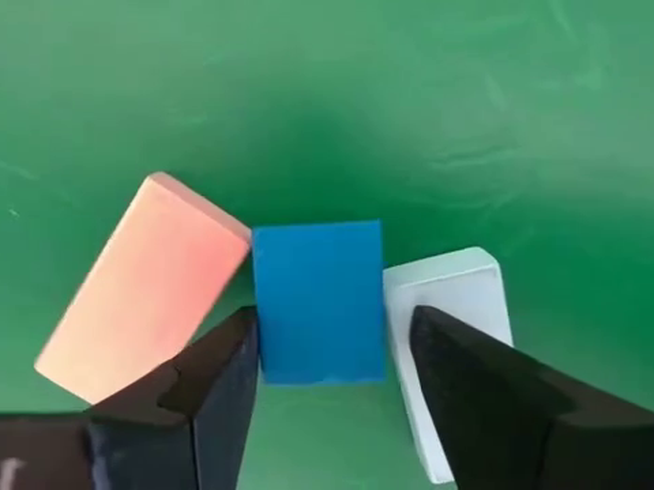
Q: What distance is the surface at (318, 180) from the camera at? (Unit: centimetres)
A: 10.9
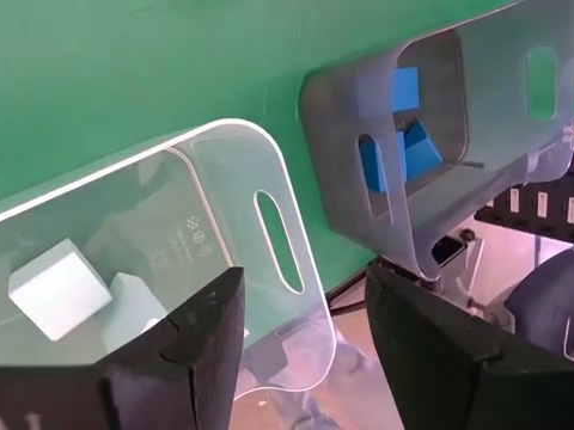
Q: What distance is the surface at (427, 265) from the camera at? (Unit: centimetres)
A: 23.5
